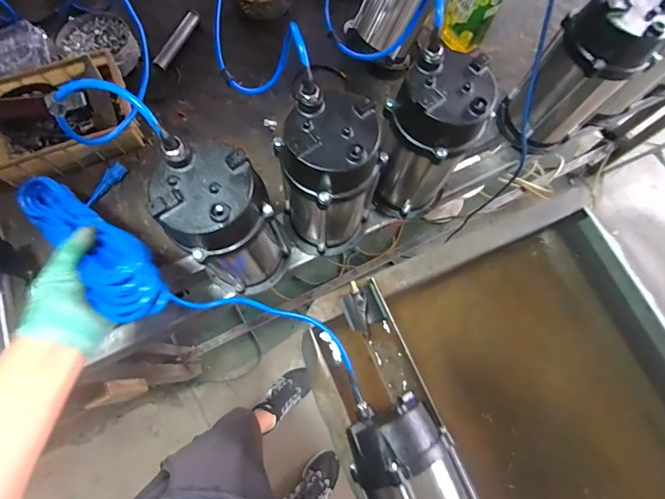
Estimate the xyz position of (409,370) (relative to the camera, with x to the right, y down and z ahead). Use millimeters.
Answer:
(123, 194, 598)

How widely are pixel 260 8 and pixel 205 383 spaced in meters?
1.127

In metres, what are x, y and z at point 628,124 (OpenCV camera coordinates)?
(1.073, -0.454, 1.356)

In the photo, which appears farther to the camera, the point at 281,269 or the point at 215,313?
the point at 215,313

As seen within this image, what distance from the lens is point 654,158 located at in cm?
156.8

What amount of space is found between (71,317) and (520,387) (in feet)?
2.562

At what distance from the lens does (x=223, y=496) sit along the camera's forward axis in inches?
19.30

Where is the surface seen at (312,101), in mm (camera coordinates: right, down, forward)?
(-22, -164, 414)

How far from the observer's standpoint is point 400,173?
58.9 cm

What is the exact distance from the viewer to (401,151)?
0.542 meters

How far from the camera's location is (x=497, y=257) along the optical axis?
83.8 centimetres

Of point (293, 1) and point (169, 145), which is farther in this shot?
point (293, 1)

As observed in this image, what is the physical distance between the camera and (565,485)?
28.44 inches

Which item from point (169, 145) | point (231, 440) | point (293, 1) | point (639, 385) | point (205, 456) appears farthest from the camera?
point (293, 1)

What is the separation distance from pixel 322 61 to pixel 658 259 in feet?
5.361

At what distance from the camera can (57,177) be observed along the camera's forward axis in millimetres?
656

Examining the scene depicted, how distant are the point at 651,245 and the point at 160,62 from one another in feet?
6.197

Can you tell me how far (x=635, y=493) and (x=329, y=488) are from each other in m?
0.807

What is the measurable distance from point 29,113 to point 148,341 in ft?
1.467

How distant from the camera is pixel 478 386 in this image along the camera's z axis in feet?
2.518

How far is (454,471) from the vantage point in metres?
0.469

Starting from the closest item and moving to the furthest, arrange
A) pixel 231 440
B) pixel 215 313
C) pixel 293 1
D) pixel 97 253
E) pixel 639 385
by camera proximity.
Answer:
1. pixel 97 253
2. pixel 231 440
3. pixel 639 385
4. pixel 293 1
5. pixel 215 313

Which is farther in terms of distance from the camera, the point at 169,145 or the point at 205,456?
the point at 205,456
